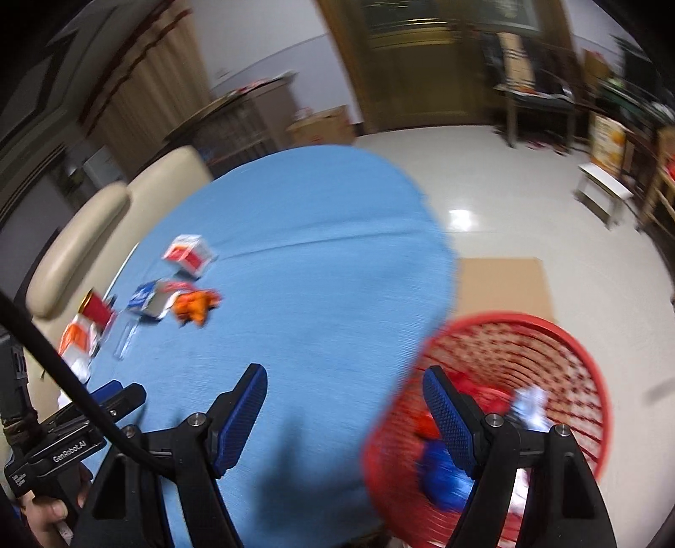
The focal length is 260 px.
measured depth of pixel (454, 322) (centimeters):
23
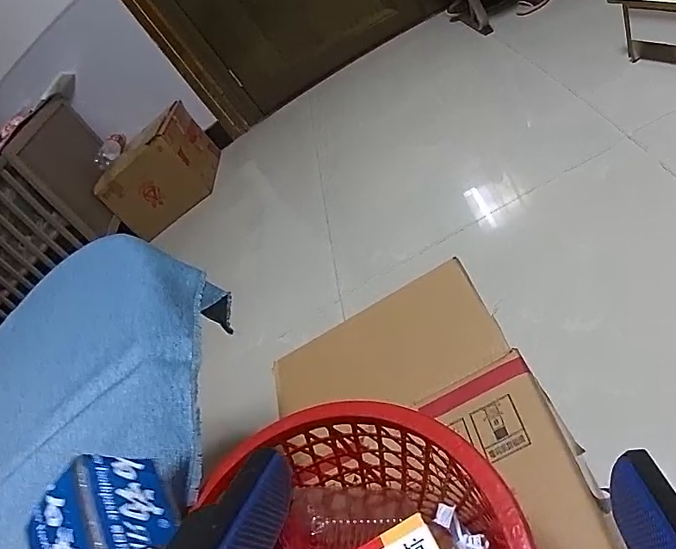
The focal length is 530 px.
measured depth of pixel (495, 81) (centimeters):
159
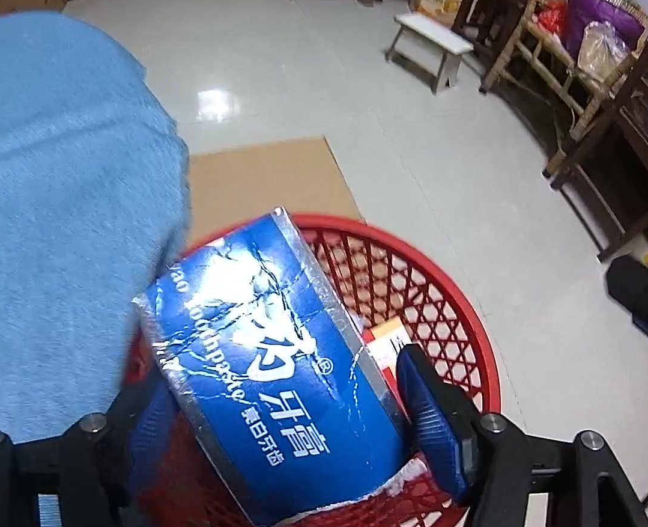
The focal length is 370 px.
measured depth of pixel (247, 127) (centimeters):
108
